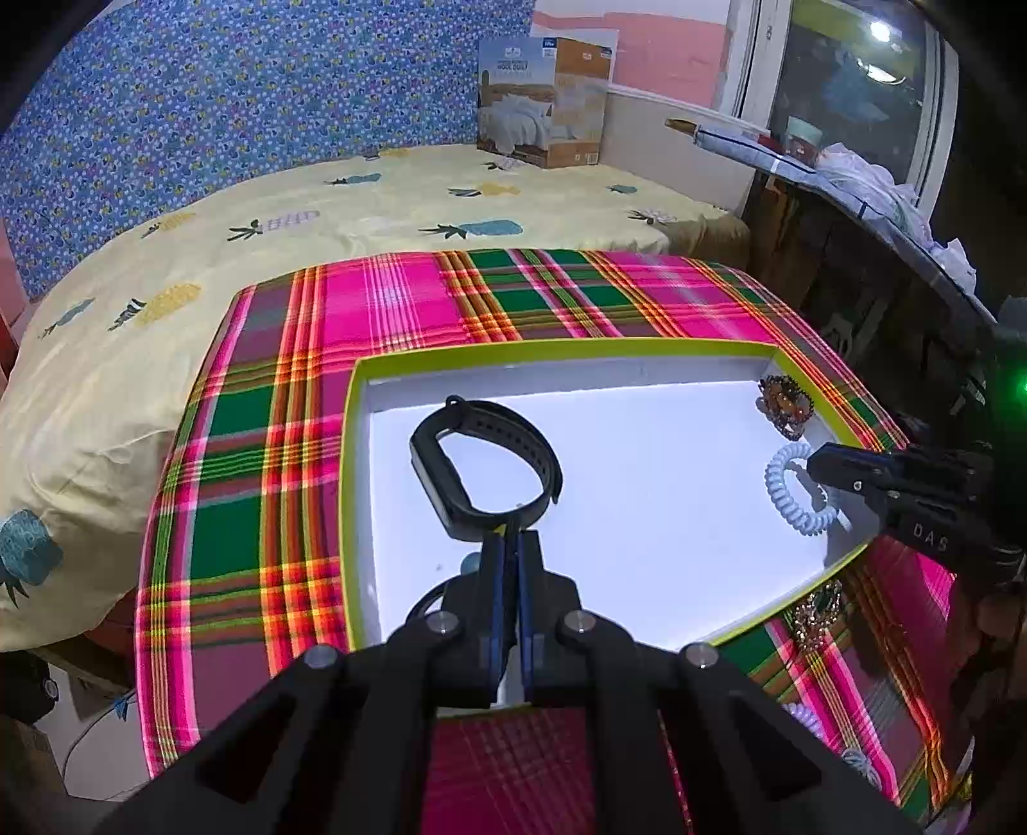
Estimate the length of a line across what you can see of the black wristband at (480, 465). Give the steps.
True span ≈ 5.4 cm
Endpoints: (427, 493), (541, 434)
Span in the image = sqrt((541 - 427)^2 + (493 - 434)^2) = 128 px
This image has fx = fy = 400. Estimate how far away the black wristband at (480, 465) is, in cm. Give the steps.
Distance from the camera = focal length * true span / span in the image = 400 * 5.4 / 128 = 16.9 cm
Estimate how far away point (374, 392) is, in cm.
18.1
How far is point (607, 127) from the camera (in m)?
1.11
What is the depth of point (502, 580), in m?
0.09
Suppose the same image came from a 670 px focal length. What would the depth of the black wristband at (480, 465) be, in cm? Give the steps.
Distance from the camera = focal length * true span / span in the image = 670 * 5.4 / 128 = 28.3 cm
